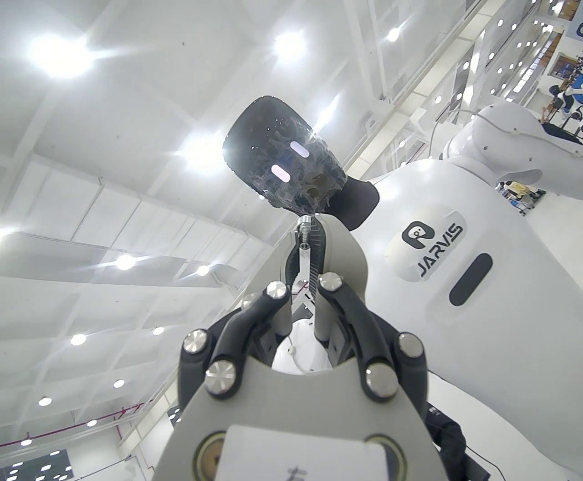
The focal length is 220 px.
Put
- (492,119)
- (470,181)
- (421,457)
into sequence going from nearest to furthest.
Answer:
(421,457) → (470,181) → (492,119)

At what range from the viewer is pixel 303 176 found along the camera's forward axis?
363mm

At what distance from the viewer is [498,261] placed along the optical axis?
24.4cm

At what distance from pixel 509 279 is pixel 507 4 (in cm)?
560.2

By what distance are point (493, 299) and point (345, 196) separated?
240mm

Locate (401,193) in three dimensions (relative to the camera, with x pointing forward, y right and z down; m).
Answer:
(0.309, 0.148, -0.049)

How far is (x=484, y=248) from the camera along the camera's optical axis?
0.793 ft

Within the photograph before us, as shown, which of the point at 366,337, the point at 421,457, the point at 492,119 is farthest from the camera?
the point at 492,119

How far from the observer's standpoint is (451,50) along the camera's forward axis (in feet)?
11.714

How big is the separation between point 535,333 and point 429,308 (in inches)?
5.35

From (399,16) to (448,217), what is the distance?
14.458ft

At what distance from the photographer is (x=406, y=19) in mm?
3127

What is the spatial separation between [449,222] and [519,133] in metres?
0.208

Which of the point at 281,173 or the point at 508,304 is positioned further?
the point at 281,173

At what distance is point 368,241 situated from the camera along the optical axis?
0.303 m

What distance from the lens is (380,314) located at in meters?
0.269

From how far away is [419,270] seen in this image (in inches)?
9.67

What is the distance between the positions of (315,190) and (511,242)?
10.35 inches

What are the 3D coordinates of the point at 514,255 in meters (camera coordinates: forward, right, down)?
(0.243, 0.251, 0.032)

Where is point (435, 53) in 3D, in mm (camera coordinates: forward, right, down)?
(3663, 2412, -3073)

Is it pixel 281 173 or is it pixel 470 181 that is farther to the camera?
pixel 281 173

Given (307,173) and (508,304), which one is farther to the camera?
(307,173)

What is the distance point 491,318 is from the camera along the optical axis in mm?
242
